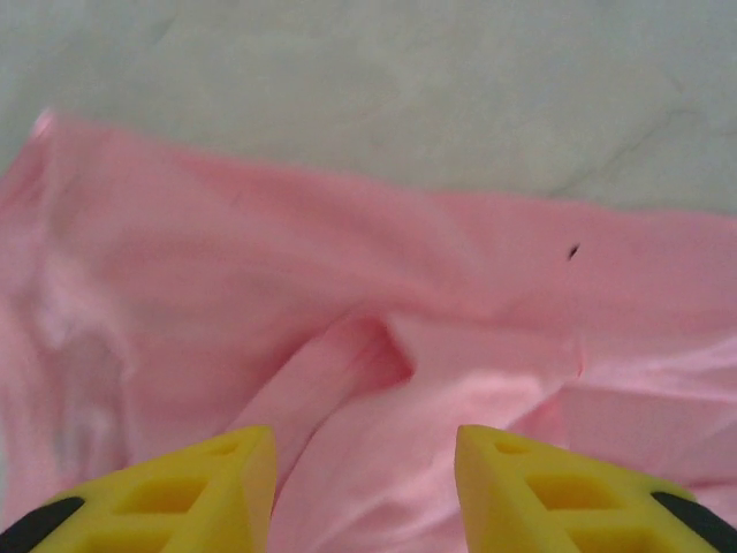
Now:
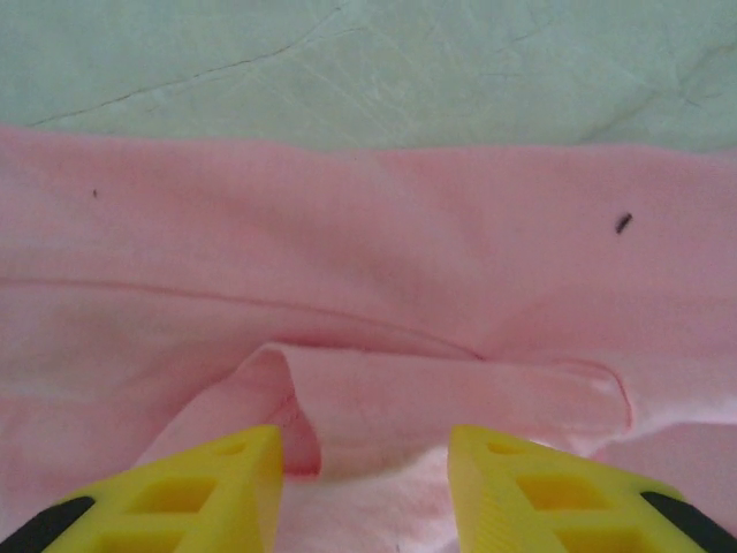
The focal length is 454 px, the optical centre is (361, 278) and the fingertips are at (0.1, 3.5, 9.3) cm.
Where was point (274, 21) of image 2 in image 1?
[357, 97]
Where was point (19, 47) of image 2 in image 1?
[181, 93]
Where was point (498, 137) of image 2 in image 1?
[497, 189]
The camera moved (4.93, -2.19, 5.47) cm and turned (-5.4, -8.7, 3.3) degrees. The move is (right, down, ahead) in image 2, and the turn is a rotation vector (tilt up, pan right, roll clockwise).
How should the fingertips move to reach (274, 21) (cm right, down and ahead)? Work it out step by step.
Same point in image 1: (357, 97)
Lens distortion: small
Corrected for the turn = (357, 97) rotated by (5.4, 8.7, -3.3) degrees = (415, 42)
Parallax in x = 415 - 274 = 141 px
Pixels from centre = 415 - 361 = 54 px
Depth = (focal length * move right - pixels from centre * move ahead) / parallax = (454 * 4.93 - 54 * 5.47) / 141 = (2238.22 - 295.38) / 141 = 1942.84 / 141 = 13.8 cm
Right of the camera = (x - centre x) * depth / focal length = (274 - 361) * 13.8 / 454 = -2.6 cm
Down from the camera = (y - centre y) * depth / focal length = (21 - 278) * 13.8 / 454 = -7.8 cm
From the fingertips = (right, down, depth) - fingertips = (-2.6, -7.8, 13.8) - (0.1, 3.5, 9.3) = (-2.7, -11.3, 4.5) cm
Between the fingers? no
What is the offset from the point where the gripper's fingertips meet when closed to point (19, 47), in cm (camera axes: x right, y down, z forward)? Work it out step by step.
Same point in image 1: (181, 93)
Lens distortion: small
Corrected for the turn = (181, 93) rotated by (5.4, 8.7, -3.3) degrees = (240, 61)
Parallax in x = 240 - 19 = 221 px
Pixels from centre = 240 - 361 = -121 px
Depth = (focal length * move right - pixels from centre * move ahead) / parallax = (454 * 4.93 - (-121) * 5.47) / 221 = (2238.22 - (-661.87)) / 221 = 2900.09 / 221 = 13.1 cm
Right of the camera = (x - centre x) * depth / focal length = (19 - 361) * 13.1 / 454 = -9.9 cm
Down from the camera = (y - centre y) * depth / focal length = (47 - 278) * 13.1 / 454 = -6.7 cm
From the fingertips = (right, down, depth) - fingertips = (-9.9, -6.7, 13.1) - (0.1, 3.5, 9.3) = (-10.0, -10.2, 3.8) cm
Between the fingers? no
